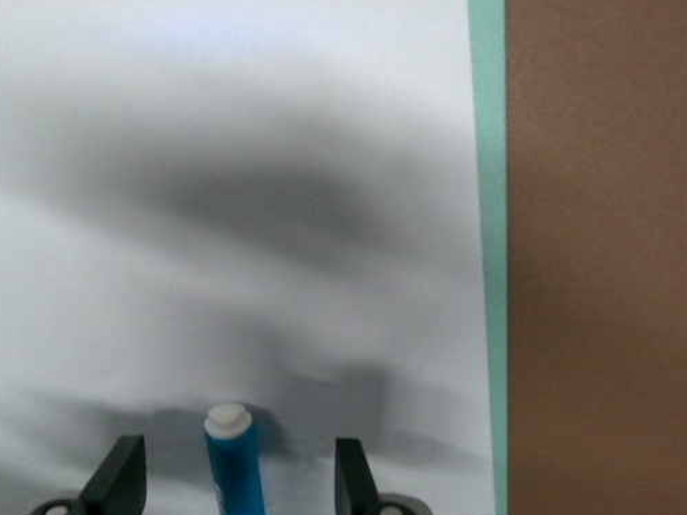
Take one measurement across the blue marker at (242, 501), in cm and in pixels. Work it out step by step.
Real size ≈ 1.5 cm
Edge pixels: (218, 504), (263, 499)
Size in pixels = sqrt((263 - 218)^2 + (504 - 499)^2) = 45 px
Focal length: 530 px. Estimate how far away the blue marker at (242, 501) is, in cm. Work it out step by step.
Depth = focal length * real size / size in pixels = 530 * 1.5 / 45 = 17.7 cm
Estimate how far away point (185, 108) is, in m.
0.150
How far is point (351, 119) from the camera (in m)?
0.150
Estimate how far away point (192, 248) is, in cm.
16.1
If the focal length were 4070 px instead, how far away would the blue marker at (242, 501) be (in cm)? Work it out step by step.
Depth = focal length * real size / size in pixels = 4070 * 1.5 / 45 = 135.7 cm
